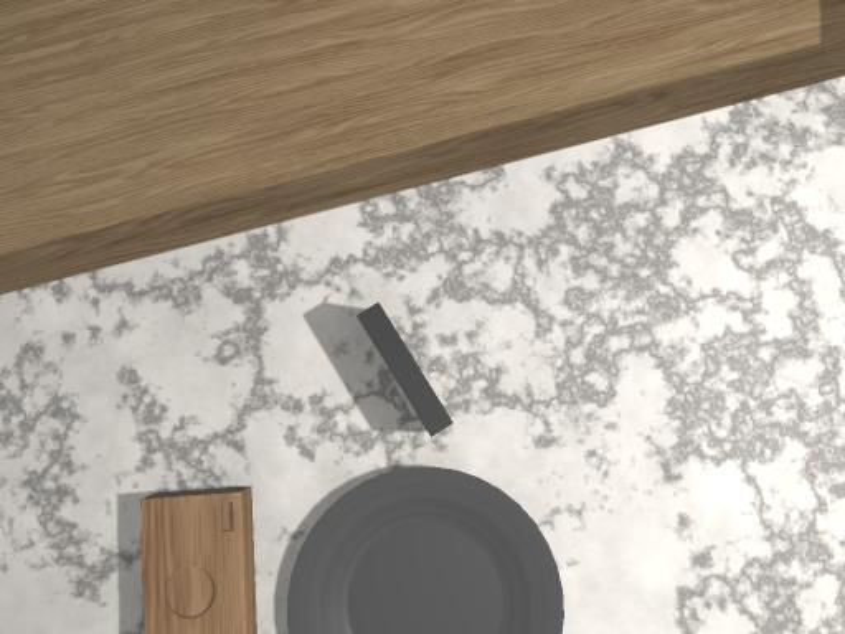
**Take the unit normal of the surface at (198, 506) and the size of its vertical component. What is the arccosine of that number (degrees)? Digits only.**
0

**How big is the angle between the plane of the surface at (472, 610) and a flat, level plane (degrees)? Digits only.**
0

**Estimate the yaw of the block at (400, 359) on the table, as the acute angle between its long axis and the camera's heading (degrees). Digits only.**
34

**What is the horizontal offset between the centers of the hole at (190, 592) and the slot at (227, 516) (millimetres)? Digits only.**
73

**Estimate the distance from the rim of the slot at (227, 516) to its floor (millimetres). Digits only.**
4

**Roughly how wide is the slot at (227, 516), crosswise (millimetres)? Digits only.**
11

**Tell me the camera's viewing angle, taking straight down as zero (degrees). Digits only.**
6

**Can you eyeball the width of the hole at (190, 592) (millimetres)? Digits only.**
46

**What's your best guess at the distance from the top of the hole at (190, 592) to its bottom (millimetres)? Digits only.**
4

